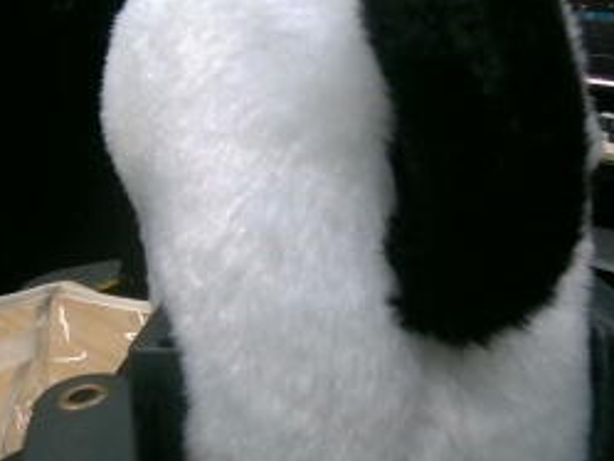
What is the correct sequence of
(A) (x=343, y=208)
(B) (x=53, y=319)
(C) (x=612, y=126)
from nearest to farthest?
(A) (x=343, y=208) → (B) (x=53, y=319) → (C) (x=612, y=126)

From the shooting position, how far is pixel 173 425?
0.070m

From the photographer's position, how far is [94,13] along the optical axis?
5.101 ft

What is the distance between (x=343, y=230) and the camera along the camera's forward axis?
5.7 cm

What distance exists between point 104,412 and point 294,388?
0.075ft

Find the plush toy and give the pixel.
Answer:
(331, 240)

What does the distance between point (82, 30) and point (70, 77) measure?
5.25 inches

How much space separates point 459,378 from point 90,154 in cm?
179.6

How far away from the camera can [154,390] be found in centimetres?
6.9

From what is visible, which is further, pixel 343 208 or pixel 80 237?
pixel 80 237

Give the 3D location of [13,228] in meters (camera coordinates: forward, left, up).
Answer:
(1.607, 0.855, 0.006)

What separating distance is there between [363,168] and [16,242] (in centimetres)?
179.6

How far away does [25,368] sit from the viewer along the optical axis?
0.457m

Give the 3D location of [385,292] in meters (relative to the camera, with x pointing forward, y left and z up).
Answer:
(0.057, -0.009, -0.007)

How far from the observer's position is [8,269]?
5.387ft

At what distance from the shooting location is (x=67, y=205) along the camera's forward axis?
171.3 centimetres

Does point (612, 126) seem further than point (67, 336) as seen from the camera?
Yes

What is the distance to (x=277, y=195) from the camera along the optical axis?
2.27 inches
